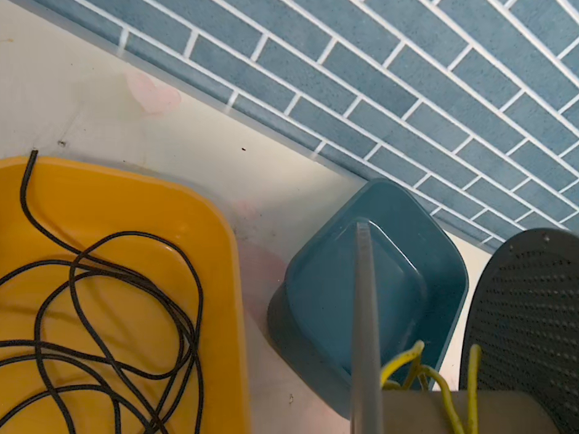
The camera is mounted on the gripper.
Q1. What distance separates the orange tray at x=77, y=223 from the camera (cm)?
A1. 34.3 cm

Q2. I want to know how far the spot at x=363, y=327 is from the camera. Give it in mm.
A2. 86 mm

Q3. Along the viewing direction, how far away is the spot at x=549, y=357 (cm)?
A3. 11.4 cm

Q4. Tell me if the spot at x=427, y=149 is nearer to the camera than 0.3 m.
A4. no

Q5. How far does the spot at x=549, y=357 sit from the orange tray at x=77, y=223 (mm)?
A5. 328 mm

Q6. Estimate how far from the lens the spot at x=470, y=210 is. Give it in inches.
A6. 24.7 in

